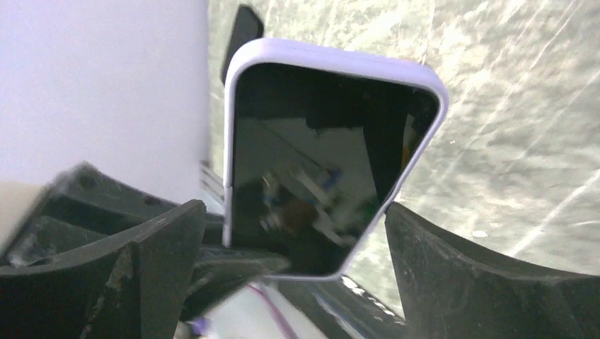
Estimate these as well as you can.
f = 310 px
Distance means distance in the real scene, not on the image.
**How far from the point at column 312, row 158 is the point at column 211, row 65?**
~0.595 m

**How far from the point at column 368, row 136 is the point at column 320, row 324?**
~0.423 m

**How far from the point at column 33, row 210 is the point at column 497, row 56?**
~0.310 m

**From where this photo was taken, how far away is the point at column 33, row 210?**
~0.149 m

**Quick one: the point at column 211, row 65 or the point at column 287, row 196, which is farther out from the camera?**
the point at column 211, row 65

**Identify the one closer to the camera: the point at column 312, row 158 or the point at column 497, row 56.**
the point at column 312, row 158

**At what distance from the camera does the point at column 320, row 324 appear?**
~0.455 m

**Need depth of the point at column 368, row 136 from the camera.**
~0.110 m

